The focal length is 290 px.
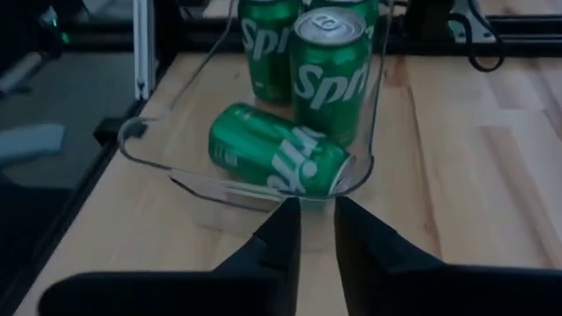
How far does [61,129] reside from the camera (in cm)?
36.8

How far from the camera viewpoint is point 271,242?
0.228 feet

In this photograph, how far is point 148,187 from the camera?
301 millimetres

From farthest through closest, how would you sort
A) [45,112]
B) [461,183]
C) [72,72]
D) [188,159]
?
[72,72]
[45,112]
[188,159]
[461,183]

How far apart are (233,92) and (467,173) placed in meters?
0.281

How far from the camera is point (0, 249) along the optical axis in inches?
10.58

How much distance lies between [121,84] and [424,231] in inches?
16.65

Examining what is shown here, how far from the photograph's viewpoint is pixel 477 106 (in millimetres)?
332

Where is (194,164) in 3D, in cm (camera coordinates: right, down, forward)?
(-9.3, 0.7, 31.5)

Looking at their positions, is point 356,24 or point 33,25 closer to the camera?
point 356,24

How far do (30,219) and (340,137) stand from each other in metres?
0.313

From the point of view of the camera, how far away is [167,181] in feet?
0.998

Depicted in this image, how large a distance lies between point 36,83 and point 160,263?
14.99 inches

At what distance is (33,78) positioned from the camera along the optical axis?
446mm

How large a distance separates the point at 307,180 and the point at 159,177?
174mm

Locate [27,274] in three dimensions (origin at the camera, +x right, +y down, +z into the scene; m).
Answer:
(-0.219, 0.101, 0.252)

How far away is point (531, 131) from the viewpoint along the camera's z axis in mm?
303

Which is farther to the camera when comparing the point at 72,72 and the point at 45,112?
the point at 72,72

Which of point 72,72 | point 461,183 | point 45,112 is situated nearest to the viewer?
point 461,183

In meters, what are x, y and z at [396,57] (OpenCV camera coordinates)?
(0.160, -0.138, 0.404)

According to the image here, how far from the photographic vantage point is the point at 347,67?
0.714 ft

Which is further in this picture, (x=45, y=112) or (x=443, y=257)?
(x=45, y=112)

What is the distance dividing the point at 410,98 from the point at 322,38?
188mm
